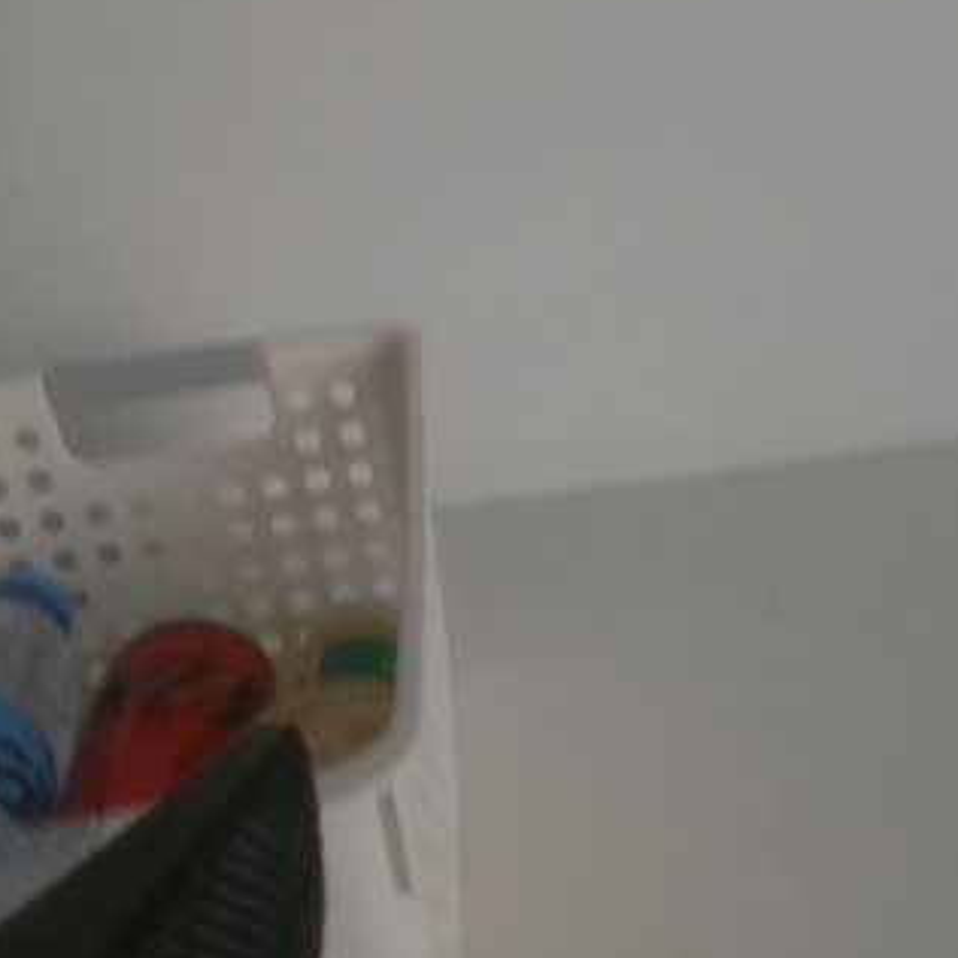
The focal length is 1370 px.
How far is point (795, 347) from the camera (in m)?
0.62
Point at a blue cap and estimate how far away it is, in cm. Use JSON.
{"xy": [19, 586], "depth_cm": 47.1}
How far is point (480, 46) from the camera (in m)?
0.55
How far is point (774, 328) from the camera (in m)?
0.61
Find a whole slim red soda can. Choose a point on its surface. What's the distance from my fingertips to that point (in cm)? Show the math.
Where the fingertips would meet: pixel (710, 808), depth ≈ 11.9 cm
Whole slim red soda can: pixel (189, 680), depth ≈ 42.3 cm
Forward = object depth − fingertip depth = 42.3 − 11.9 = 30.4 cm
Right of the fingertips ≈ -15.0 cm
Down from the fingertips ≈ 4.0 cm
Straight-line distance = √(forward² + right² + down²) = √(30.4² + (-15.0)² + 4.0²) = 34.1 cm
